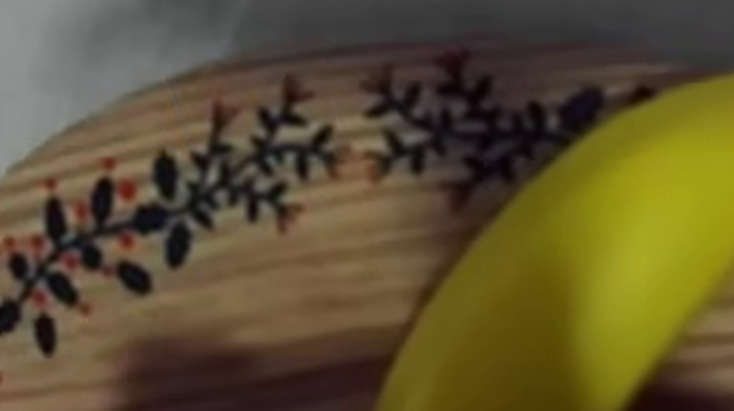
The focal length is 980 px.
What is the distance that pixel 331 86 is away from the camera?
0.502ft

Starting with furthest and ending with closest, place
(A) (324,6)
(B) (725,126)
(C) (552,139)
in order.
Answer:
(A) (324,6) > (C) (552,139) > (B) (725,126)

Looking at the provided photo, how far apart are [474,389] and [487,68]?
0.053m

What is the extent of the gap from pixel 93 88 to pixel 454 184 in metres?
0.074

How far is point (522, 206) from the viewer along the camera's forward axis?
120mm

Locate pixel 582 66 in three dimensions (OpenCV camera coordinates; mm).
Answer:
(32, -21, 142)

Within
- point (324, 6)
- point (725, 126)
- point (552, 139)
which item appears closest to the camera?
point (725, 126)

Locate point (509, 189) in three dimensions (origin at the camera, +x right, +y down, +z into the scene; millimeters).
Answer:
(22, -2, 147)

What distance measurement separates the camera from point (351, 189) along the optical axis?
0.154 metres

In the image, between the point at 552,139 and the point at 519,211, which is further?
the point at 552,139

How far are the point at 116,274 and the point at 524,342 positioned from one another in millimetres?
82

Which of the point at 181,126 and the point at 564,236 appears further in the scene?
the point at 181,126

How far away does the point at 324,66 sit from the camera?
0.502ft

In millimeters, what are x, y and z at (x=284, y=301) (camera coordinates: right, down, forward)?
(-14, 16, 159)

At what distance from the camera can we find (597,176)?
11.4cm

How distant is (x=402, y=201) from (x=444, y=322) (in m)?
0.036

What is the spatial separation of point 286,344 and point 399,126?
40 millimetres

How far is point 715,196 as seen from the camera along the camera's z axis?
4.37 inches

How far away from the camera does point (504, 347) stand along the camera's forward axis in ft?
0.376

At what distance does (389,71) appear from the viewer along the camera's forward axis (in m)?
0.150

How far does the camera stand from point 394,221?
15.2cm

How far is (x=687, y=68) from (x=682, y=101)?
0.081ft

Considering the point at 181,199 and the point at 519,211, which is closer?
the point at 519,211
